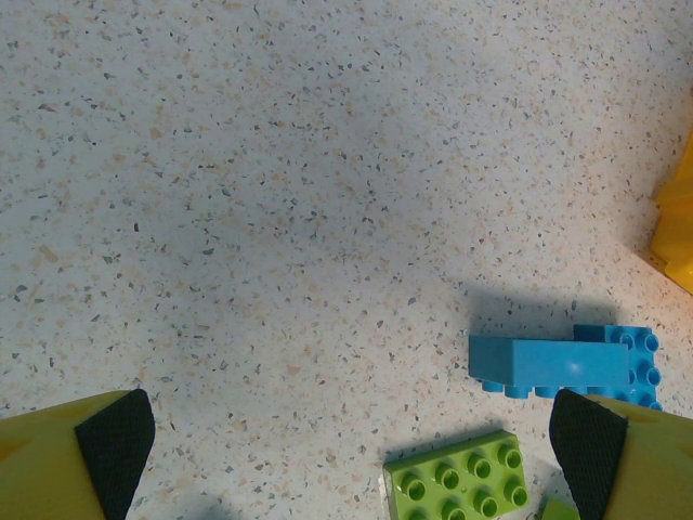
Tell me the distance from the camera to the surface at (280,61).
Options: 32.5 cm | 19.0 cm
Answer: 19.0 cm
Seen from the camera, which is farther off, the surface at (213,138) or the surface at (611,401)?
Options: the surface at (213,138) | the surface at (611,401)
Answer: the surface at (213,138)
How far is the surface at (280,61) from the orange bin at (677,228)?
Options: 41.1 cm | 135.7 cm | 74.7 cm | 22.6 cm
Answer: 22.6 cm
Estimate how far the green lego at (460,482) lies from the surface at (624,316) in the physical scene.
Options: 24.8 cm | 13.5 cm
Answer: 13.5 cm
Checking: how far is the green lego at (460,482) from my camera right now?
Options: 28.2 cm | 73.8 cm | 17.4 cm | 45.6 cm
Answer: 17.4 cm
